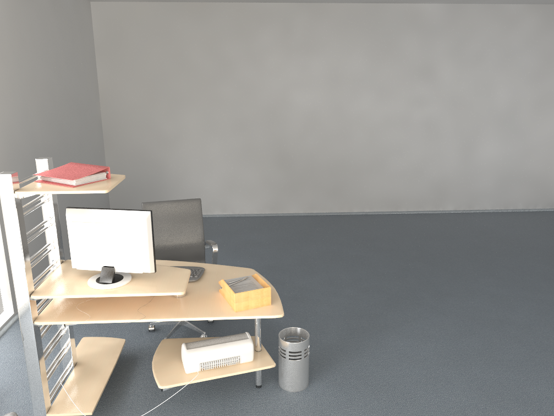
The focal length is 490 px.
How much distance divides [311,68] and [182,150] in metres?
2.17

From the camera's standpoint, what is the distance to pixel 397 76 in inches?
274

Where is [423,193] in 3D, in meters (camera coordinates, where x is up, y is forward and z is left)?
(0.22, 7.43, -2.23)

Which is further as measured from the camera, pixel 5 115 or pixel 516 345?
pixel 5 115

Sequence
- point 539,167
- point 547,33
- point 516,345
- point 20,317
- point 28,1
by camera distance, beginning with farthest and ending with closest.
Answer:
point 539,167 > point 547,33 > point 28,1 > point 516,345 > point 20,317

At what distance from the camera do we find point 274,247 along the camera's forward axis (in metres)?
6.00

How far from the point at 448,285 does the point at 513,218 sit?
2.95m

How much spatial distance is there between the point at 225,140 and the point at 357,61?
2171mm

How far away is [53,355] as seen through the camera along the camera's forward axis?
146 inches

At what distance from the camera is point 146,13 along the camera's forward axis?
21.5 feet

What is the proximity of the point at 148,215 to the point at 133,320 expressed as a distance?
1.94 ft

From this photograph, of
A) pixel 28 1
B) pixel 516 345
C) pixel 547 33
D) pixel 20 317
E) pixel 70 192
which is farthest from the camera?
pixel 547 33

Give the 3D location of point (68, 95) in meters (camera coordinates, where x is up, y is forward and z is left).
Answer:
(1.29, 5.63, 2.40)

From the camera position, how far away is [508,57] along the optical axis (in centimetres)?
697

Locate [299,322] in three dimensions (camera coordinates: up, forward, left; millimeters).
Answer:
(-982, 4187, -189)

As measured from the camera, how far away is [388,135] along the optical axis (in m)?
7.17

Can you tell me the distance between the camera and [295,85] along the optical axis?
22.6 ft

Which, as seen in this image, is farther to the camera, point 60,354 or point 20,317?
point 60,354

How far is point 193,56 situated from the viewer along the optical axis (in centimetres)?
672

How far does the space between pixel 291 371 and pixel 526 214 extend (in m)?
5.65

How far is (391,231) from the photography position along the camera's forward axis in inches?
260

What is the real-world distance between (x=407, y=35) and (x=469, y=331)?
4420 mm

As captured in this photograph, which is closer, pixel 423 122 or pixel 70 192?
pixel 70 192
